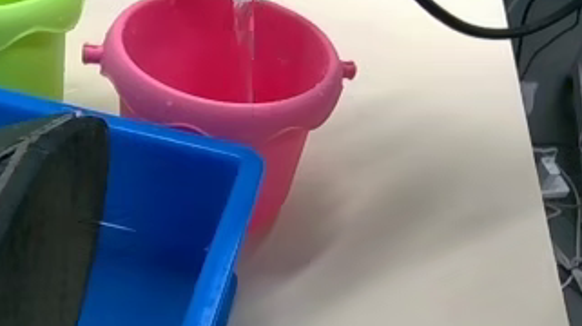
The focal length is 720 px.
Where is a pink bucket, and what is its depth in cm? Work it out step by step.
Position in the image: (171, 57)
Endpoints: (142, 0), (303, 146)
Apparent size = √((303 - 142)² + (146 - 0)²) = 217 px
Real size ≈ 10.6 cm
Distance = focal length × real size / apparent size = 720 × 10.6 / 217 = 35.2 cm
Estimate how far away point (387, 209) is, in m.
0.389
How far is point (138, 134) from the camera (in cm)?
29.1
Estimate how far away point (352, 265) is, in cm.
35.2
